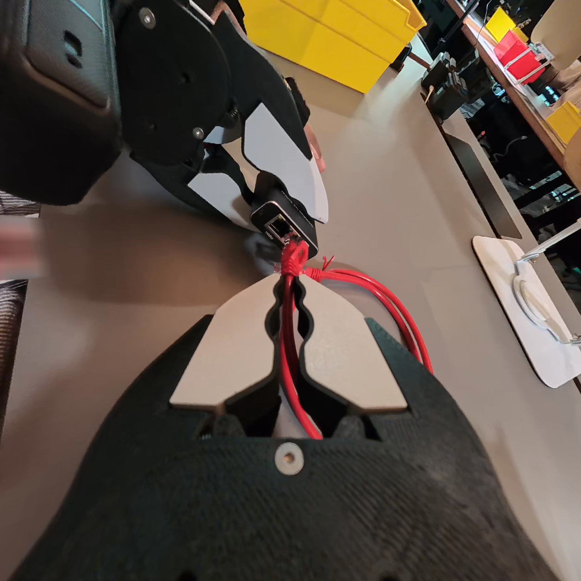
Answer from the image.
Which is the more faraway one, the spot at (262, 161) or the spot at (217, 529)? the spot at (262, 161)
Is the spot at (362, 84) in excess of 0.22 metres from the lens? yep
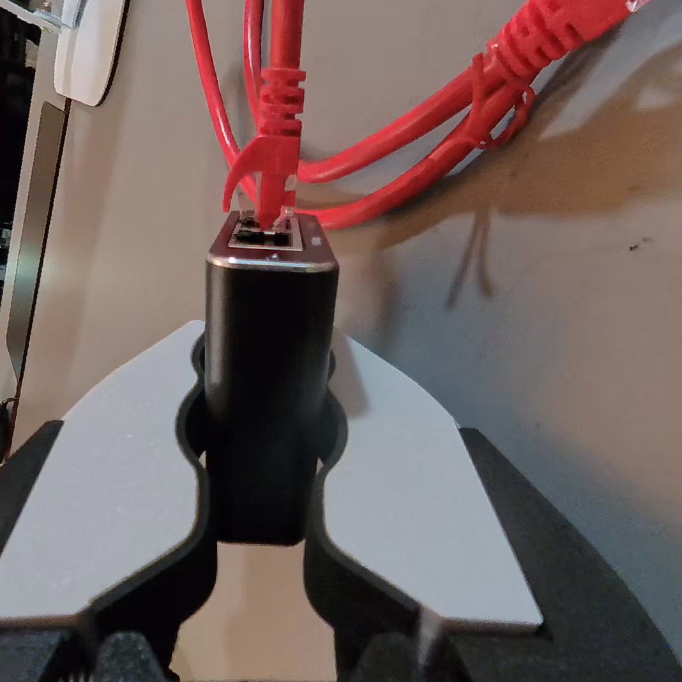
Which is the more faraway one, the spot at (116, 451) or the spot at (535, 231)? the spot at (535, 231)
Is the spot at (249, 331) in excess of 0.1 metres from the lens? nope
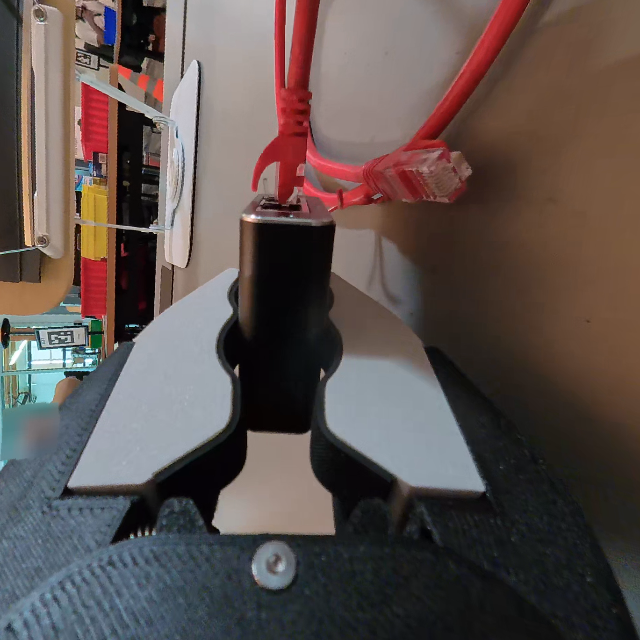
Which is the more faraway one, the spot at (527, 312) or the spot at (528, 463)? the spot at (527, 312)
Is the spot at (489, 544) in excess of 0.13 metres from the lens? nope
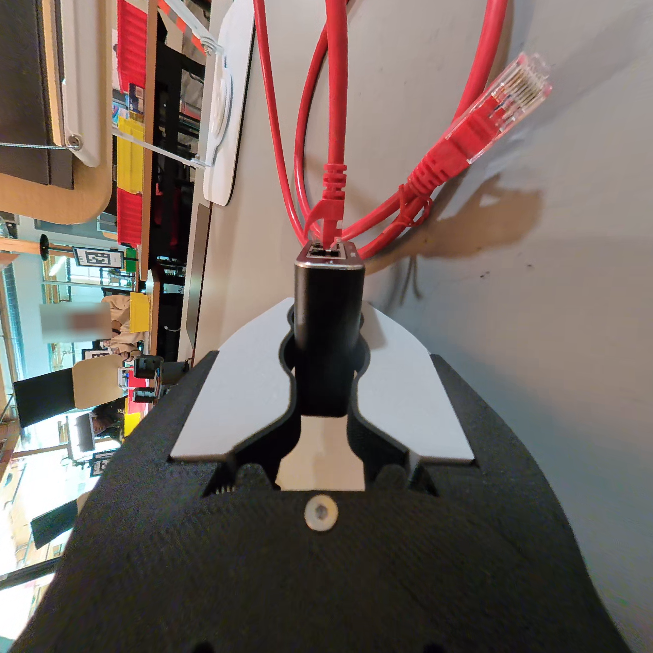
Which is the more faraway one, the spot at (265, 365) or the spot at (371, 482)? the spot at (371, 482)
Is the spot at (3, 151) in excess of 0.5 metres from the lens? nope
